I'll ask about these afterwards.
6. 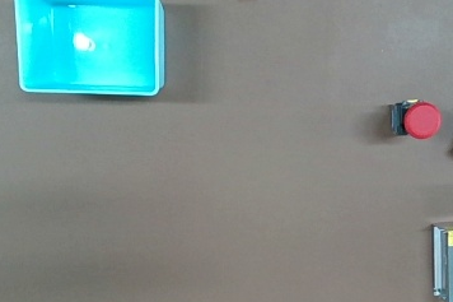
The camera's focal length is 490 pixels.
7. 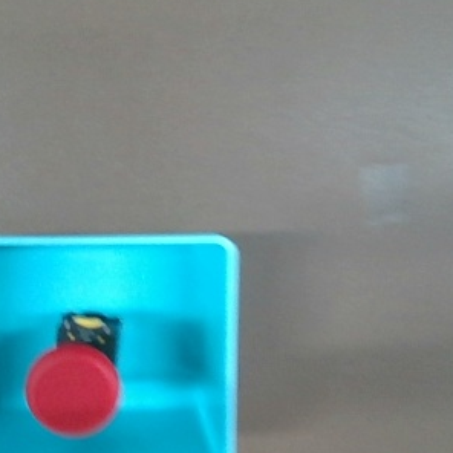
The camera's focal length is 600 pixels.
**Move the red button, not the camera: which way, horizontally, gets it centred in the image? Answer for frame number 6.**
left

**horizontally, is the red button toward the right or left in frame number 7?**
left

